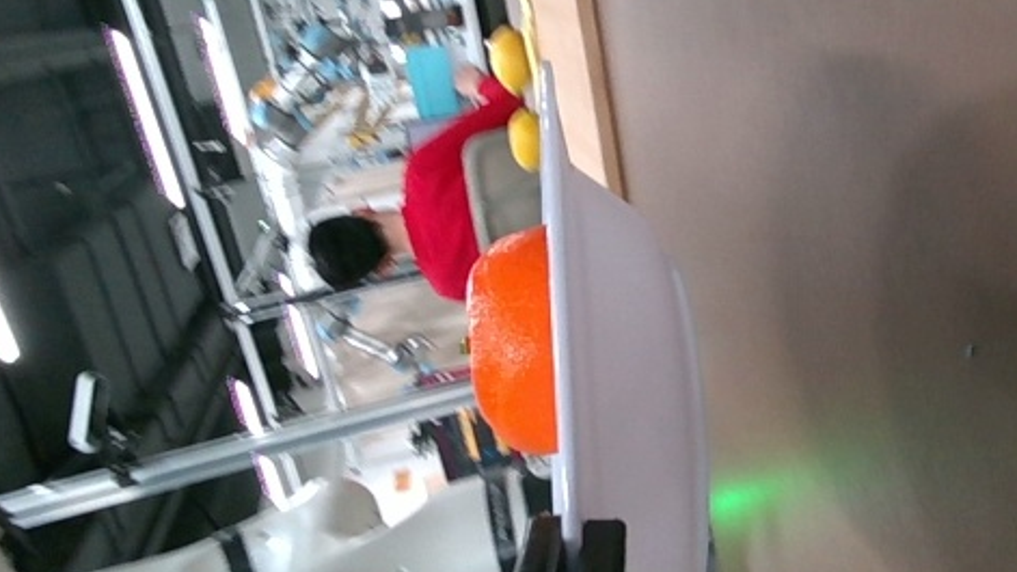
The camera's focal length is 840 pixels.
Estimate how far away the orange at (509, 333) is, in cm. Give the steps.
Physical size ≈ 5.9 cm
Edges: (504, 237), (515, 449)
Size in the image = √((515 - 504)² + (449 - 237)²) = 212 px
Distance = focal length · physical size / size in the image = 840 · 5.9 / 212 = 23.4 cm
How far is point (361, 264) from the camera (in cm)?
201.5
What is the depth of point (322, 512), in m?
0.76
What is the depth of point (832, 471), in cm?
42.5
